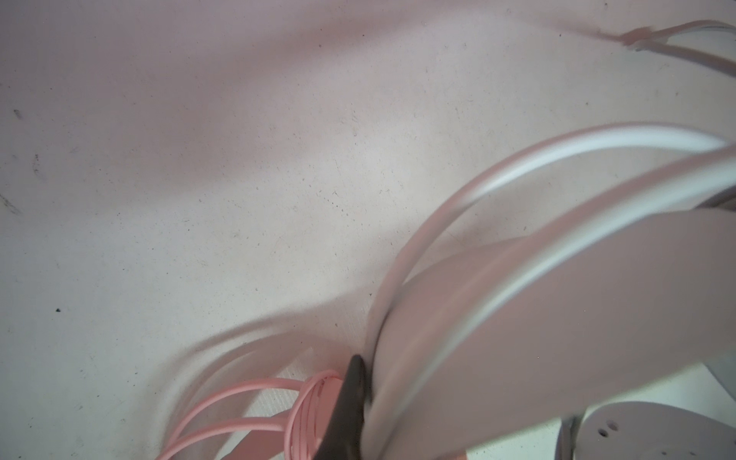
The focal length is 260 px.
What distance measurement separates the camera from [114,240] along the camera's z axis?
177mm

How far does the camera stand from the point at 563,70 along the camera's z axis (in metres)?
0.231

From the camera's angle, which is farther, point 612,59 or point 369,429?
point 612,59

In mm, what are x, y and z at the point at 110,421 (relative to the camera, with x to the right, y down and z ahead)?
(-188, 133, 186)

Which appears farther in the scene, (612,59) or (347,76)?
(612,59)

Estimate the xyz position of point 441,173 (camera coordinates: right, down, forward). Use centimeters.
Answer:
(6.0, -4.1, 21.8)

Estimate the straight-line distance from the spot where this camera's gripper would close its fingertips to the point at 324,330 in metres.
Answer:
0.125

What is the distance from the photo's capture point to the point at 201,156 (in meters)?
0.183

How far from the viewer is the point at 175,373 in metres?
0.192

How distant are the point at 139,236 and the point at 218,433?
14.5 centimetres

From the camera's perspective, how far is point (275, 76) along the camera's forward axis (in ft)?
0.614

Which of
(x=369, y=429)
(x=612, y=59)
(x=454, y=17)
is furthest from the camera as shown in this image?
(x=612, y=59)

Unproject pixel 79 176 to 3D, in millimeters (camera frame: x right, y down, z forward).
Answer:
(-192, -30, 170)

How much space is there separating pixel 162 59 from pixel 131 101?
0.109 ft

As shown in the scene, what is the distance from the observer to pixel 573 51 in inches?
9.09

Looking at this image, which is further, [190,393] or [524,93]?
[524,93]

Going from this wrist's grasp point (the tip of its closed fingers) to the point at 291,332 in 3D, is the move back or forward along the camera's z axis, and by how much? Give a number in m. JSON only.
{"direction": "forward", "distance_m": 0.111}

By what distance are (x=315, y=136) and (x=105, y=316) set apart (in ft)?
0.622

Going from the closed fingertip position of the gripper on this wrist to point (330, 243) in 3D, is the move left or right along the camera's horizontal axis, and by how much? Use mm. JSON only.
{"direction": "left", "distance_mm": 31}

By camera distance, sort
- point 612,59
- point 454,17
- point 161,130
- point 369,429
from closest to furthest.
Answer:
point 369,429 → point 161,130 → point 454,17 → point 612,59

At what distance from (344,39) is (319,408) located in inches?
9.32

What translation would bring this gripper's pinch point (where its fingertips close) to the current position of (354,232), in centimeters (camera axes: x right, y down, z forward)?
(-1.2, -4.6, 11.4)

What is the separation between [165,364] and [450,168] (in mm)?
263

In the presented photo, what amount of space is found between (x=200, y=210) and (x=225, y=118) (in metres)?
0.064

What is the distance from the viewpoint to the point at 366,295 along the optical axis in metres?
0.214

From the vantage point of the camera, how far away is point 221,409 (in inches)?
7.89

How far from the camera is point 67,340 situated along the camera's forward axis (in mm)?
177
